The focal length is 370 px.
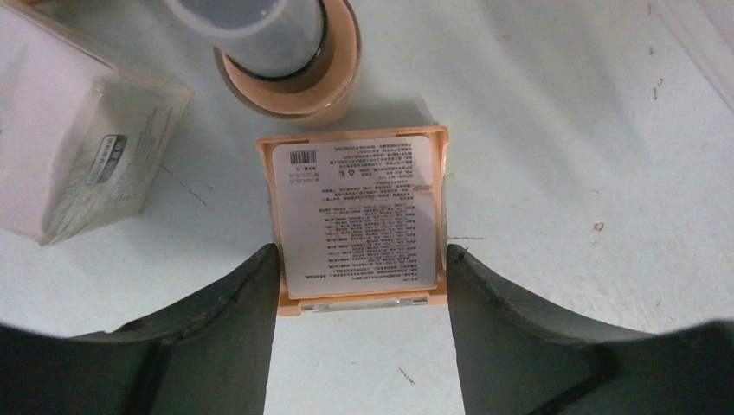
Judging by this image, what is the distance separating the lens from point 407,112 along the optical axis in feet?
0.475

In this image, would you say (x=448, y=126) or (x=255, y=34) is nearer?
(x=255, y=34)

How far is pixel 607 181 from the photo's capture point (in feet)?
0.500

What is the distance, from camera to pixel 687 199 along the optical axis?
0.155 meters

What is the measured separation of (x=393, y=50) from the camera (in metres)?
0.140

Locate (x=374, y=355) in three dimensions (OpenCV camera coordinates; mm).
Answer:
(2, 64, 163)

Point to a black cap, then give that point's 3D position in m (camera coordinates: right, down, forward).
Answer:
[294, 52], at (-0.014, -0.029, 0.069)

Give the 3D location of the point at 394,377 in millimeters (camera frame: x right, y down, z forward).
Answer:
(11, 75, 165)

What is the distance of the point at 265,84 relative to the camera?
0.286 feet

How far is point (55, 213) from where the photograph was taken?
0.335 feet

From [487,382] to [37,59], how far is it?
0.140 metres

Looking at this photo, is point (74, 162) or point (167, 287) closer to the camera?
point (74, 162)

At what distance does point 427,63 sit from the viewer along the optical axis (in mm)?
142

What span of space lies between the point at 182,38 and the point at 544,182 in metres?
0.152

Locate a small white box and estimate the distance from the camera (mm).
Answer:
[78,130], 97 mm

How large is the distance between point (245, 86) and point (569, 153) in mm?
127

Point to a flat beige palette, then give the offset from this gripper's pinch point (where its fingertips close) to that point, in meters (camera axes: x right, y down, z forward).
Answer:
(359, 220), offset (-0.002, -0.013, -0.014)

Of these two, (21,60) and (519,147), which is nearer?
(21,60)

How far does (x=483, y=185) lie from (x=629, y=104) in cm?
6.6

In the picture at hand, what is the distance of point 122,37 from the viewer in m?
0.137
